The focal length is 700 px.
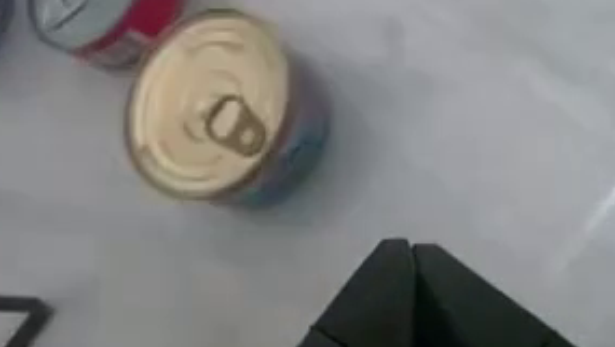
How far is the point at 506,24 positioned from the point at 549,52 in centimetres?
2.3

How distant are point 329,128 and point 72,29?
15.2cm

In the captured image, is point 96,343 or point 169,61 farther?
point 96,343

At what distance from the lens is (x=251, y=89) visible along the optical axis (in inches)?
11.56

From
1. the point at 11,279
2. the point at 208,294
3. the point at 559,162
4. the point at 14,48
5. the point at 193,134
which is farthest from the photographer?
the point at 14,48

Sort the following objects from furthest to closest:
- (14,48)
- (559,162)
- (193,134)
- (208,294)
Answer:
(14,48) > (208,294) > (193,134) > (559,162)

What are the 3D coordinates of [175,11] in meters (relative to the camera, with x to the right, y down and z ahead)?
(-0.070, -0.087, 0.376)

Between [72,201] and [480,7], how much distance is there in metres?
0.239

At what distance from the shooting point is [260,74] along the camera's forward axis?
0.292 meters

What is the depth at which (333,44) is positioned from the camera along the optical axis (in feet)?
1.084

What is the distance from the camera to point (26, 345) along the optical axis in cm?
38.1

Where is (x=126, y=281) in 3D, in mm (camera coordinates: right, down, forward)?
(-90, 54, 359)

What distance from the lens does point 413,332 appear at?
76 mm

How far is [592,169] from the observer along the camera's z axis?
0.261m

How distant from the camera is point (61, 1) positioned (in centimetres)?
37.8

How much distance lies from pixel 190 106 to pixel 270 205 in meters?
0.059

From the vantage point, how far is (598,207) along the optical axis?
257 millimetres

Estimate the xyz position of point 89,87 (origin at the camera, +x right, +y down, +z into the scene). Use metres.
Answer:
(-0.123, -0.050, 0.404)

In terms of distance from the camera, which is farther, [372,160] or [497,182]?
[372,160]

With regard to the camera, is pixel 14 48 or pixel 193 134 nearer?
pixel 193 134

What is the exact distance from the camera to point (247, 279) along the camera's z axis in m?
0.325

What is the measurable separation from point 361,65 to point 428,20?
0.121 ft

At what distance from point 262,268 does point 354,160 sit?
0.065 meters
